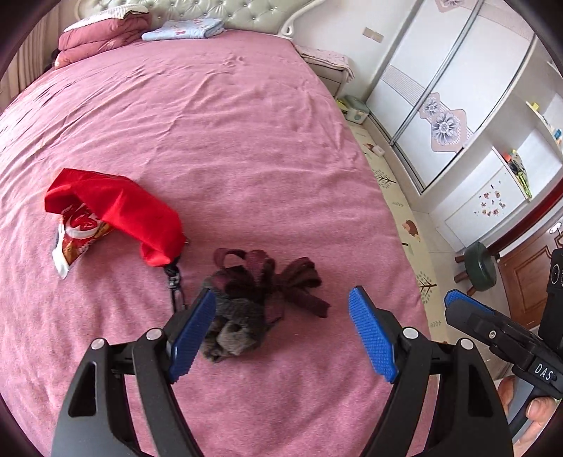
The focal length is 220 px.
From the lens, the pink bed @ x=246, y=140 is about 30.1 centimeters away.
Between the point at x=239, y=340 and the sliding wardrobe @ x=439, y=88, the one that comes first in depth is the point at x=239, y=340.
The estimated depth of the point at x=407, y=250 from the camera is 104.1 centimeters.
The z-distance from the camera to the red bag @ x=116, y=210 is 12.7 centimeters.
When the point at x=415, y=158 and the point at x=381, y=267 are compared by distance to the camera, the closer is the point at x=381, y=267.
